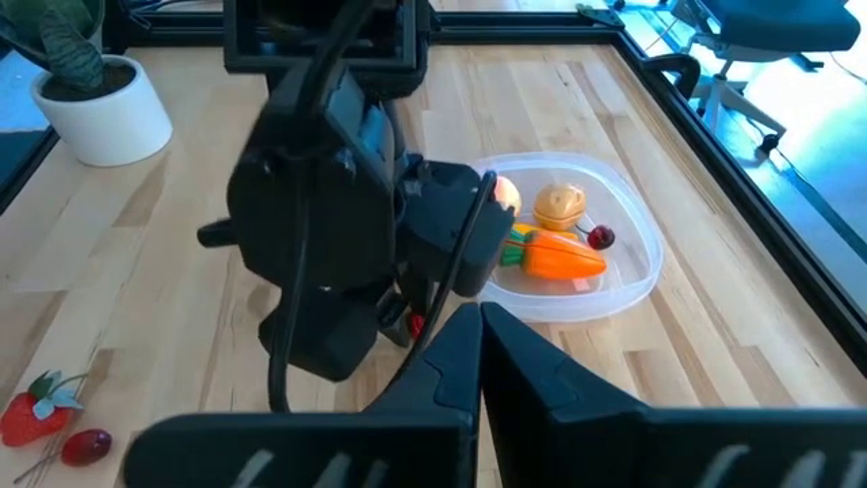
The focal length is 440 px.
1. What's the sideways direction that gets the gripper clear of the small red cherry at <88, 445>?
Right
2. gripper right or left of the strawberry at <37, 414>?
Right
3. Considering only down and up in the image, which one brings the gripper closer to the strawberry at <37, 414>?
Down
